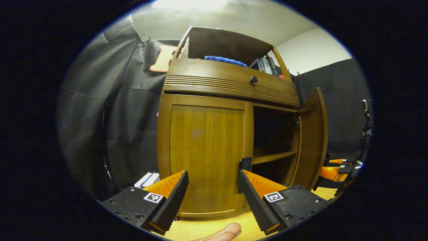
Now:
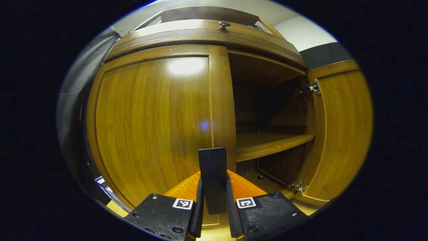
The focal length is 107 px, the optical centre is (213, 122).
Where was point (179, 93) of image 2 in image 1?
[231, 132]
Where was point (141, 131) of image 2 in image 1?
[210, 150]
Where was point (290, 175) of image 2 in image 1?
[280, 177]
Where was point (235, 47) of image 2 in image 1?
[257, 100]
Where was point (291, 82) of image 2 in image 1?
[286, 115]
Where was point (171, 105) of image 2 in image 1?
[227, 138]
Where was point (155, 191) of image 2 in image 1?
[208, 184]
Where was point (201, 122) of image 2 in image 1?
[239, 146]
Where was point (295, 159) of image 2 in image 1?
[283, 167]
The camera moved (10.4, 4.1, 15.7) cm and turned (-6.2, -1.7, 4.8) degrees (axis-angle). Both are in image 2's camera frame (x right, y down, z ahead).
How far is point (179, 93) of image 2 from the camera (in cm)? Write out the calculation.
In image 1: (231, 132)
Lens distortion: too large to triangulate
Depth by eye ≈ 13.3 cm
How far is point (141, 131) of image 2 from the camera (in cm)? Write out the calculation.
In image 1: (210, 150)
Lens distortion: too large to triangulate
Depth by eye ≈ 12.1 cm
